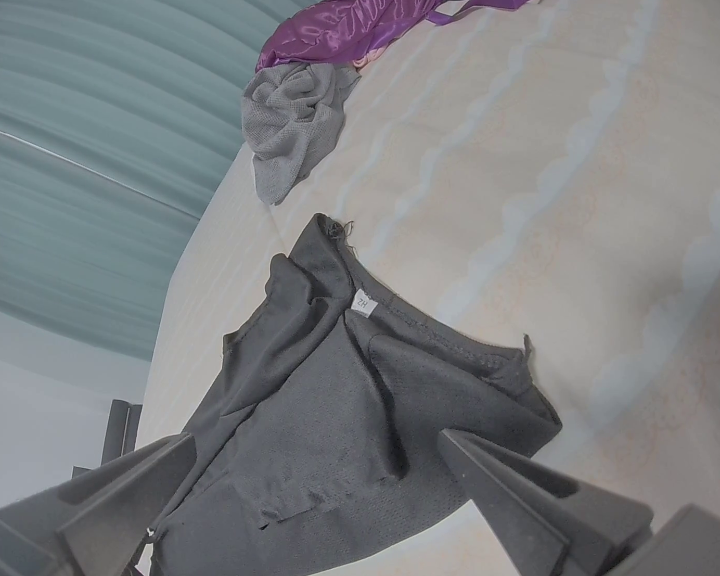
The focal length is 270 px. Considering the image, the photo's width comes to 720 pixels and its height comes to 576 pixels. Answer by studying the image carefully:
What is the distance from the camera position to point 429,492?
9.7 centimetres

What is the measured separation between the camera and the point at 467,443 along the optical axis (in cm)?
7.7

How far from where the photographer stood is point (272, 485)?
0.14 m

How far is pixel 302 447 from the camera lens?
5.69 inches

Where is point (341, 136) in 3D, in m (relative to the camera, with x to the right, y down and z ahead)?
(-0.017, -0.179, 0.297)

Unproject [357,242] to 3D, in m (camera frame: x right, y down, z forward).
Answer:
(-0.001, -0.035, 0.205)

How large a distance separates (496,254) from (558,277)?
1.23 inches

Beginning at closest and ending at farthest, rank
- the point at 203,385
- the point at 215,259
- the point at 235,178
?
the point at 203,385 < the point at 215,259 < the point at 235,178

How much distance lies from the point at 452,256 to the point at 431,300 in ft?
0.09

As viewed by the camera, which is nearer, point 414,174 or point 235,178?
point 414,174

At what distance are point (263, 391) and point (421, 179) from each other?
0.20 m

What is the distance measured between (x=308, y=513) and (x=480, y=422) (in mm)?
109

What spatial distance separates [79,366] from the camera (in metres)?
1.44

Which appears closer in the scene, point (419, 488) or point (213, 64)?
point (419, 488)

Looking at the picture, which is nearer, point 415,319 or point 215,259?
point 415,319

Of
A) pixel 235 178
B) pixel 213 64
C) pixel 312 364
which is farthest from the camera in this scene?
pixel 213 64

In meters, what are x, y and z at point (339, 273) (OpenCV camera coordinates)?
(-0.015, -0.011, 0.196)

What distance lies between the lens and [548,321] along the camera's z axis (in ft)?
0.33

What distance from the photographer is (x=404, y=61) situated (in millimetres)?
265

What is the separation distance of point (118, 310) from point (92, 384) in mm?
720

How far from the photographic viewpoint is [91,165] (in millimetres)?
968

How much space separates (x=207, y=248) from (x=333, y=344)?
2.224 feet

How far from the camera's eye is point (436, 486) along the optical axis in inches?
3.80
